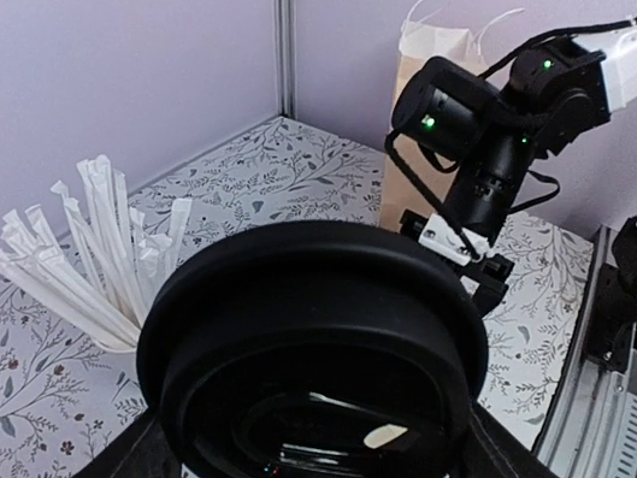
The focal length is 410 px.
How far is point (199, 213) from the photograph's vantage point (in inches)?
25.13

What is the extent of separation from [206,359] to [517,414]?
433 mm

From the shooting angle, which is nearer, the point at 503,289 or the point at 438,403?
the point at 438,403

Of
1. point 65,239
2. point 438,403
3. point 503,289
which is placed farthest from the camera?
point 65,239

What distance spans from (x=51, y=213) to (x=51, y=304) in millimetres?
383

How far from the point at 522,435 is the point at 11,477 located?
1.798 feet

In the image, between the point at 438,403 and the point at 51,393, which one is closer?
the point at 438,403

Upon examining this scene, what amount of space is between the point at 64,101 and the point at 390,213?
0.525 m

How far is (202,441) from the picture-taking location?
0.083m

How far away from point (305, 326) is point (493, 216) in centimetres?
28.9

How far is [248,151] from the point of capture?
2.571 ft

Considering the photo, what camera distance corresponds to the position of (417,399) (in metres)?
0.079

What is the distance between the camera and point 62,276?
0.263 m

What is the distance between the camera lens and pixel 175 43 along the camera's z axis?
0.637 metres

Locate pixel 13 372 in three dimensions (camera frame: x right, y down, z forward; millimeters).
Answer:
(-380, 173, 399)

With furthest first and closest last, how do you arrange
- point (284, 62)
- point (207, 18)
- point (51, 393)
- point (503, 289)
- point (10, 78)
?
point (284, 62), point (207, 18), point (10, 78), point (51, 393), point (503, 289)

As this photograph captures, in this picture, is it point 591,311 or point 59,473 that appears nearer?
point 59,473

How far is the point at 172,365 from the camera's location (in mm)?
75

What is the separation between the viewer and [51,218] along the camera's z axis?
0.580 metres

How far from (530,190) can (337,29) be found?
496 mm

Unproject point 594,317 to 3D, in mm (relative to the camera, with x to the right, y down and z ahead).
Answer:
(375, 111, 467)

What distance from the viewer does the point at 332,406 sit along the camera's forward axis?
0.078m

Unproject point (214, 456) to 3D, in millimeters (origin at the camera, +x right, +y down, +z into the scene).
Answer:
(-24, 52, 86)
